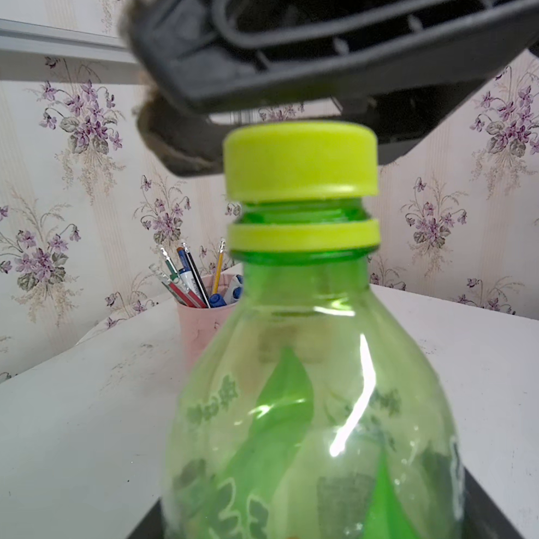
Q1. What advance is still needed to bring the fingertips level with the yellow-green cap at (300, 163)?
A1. 0.006 m

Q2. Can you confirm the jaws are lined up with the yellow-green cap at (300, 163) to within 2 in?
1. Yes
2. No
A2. 2. No

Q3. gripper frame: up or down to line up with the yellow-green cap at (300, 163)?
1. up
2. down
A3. 1. up

